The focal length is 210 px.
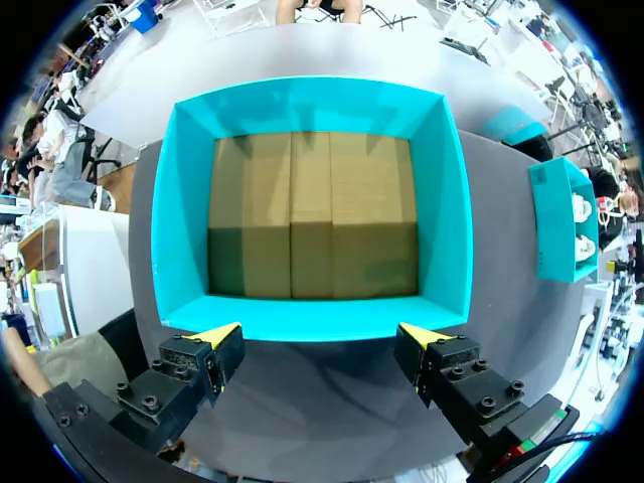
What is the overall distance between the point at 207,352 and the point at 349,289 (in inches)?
10.97

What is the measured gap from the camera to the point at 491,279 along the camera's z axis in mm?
341

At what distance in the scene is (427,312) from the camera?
0.239 m

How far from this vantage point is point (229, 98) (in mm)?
219

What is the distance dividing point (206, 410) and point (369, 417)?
0.373 metres

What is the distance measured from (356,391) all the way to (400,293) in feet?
0.702

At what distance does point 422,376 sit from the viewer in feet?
0.228

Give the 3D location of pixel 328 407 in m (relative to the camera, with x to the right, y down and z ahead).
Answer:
(0.016, 0.322, 0.339)

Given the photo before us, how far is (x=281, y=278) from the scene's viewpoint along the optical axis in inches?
12.94

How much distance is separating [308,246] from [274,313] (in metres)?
0.118

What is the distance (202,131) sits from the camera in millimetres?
278

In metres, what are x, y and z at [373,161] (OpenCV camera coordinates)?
(0.089, -0.142, 0.329)

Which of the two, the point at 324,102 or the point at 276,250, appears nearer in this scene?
the point at 324,102

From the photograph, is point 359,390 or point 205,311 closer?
point 205,311

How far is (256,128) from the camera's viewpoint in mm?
308

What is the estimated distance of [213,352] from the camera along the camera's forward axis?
0.071m

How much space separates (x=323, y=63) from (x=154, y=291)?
0.937 meters

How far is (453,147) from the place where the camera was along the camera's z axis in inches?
8.07

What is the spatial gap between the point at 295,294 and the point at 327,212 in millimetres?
137

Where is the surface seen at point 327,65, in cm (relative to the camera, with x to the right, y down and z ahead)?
(2.8, -72.7, 62.9)
